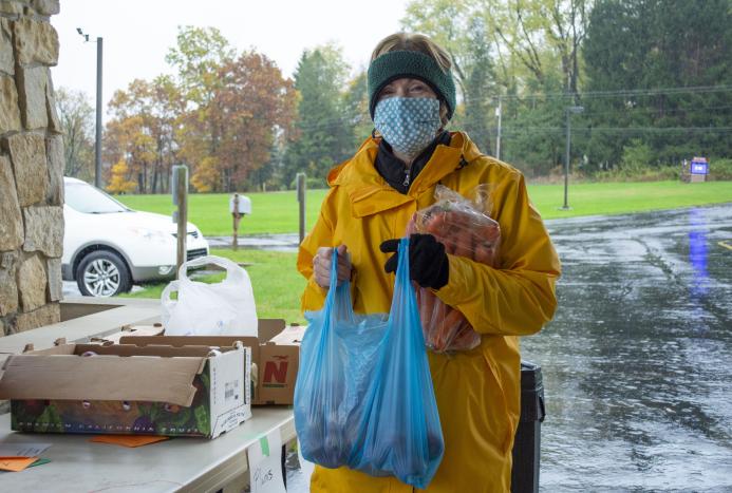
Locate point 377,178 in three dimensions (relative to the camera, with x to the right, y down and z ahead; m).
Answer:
(0.03, -0.15, 2.04)

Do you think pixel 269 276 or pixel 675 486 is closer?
pixel 675 486

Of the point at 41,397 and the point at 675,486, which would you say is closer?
the point at 41,397

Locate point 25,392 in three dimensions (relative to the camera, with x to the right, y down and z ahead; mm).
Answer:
(-957, 410, 2508)

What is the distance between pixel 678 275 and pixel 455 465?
1182cm

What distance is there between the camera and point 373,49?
2.16m

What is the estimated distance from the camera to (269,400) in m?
2.92

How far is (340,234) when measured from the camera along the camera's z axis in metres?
2.05

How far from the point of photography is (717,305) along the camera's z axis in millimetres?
10383

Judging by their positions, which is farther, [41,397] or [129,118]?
[129,118]

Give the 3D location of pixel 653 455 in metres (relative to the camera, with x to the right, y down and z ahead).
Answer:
(1.60, 1.17, 4.97)

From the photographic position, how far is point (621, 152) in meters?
23.3

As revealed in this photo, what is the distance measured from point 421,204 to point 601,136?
2298 cm

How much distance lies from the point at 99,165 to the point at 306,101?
7242 mm

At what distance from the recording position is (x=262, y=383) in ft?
9.55

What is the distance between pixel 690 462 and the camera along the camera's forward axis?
190 inches

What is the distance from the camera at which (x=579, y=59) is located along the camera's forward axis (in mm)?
25109

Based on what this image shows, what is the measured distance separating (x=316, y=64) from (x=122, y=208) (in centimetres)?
862

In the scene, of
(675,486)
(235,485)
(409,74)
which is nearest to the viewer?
(409,74)

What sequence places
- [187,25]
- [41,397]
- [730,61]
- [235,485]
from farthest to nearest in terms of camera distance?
[730,61], [187,25], [235,485], [41,397]

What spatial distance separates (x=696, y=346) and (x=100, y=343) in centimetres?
640

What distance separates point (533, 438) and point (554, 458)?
2.30 m

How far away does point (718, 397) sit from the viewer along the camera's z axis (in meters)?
6.20
